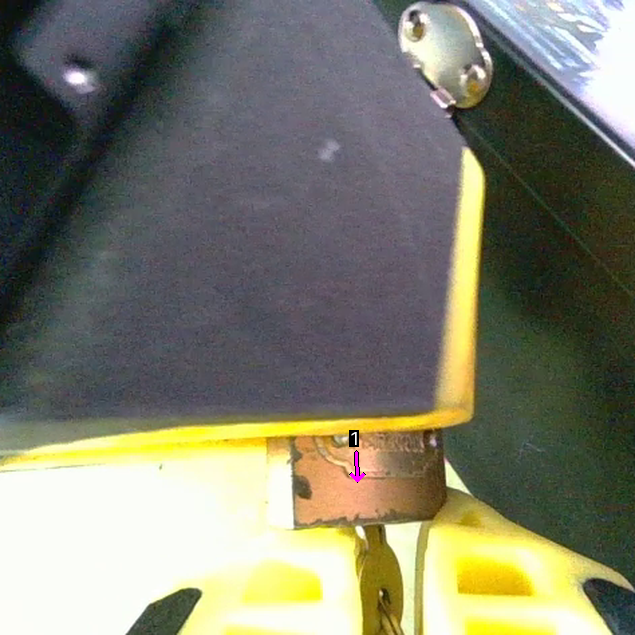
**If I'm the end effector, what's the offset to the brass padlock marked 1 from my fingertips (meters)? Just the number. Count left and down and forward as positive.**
(0.005, -0.023, -0.013)

